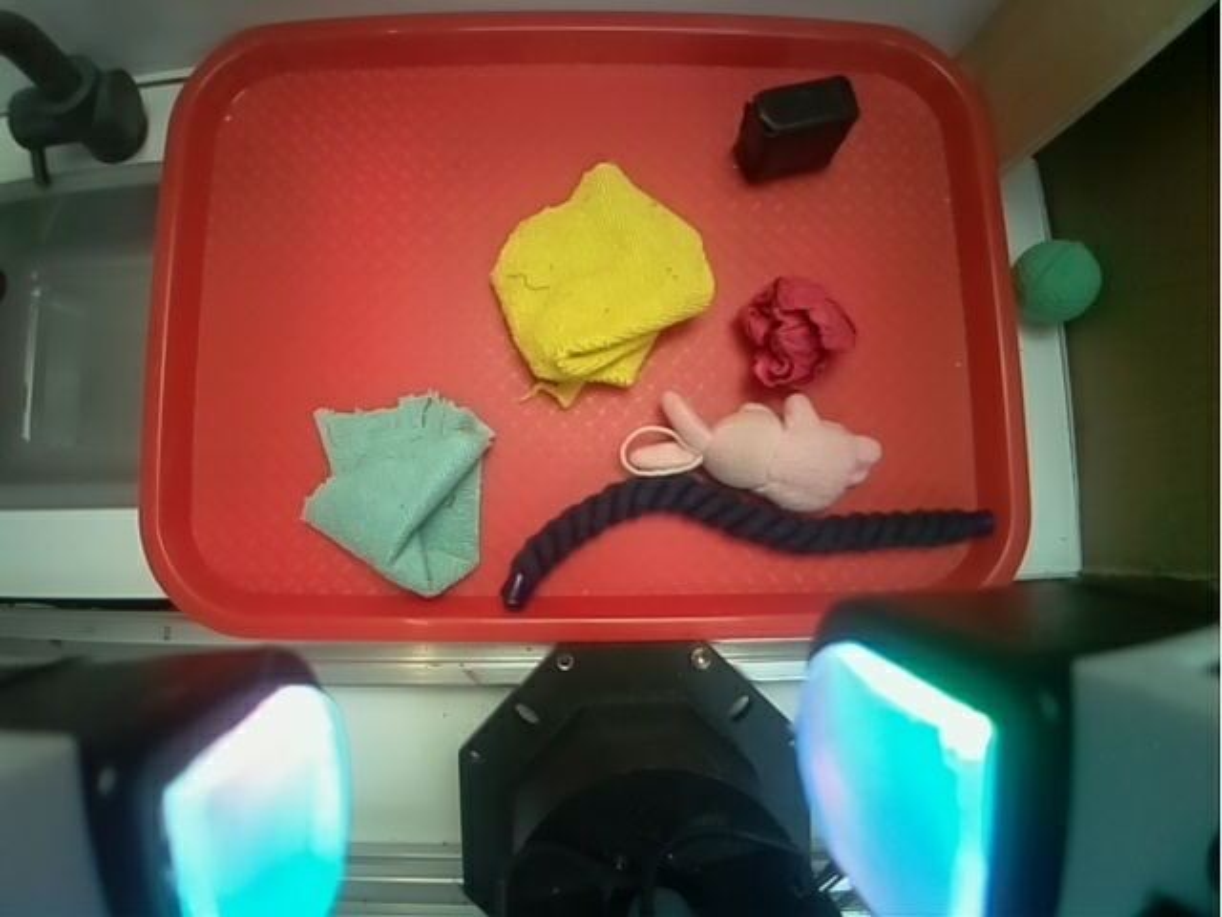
What's the distance from my viewpoint to the black box? Reply in plain English. In camera coordinates, the black box has a depth of 272 mm.
the black box how wide
Reply in plain English. For the black box, the width is 56 mm.
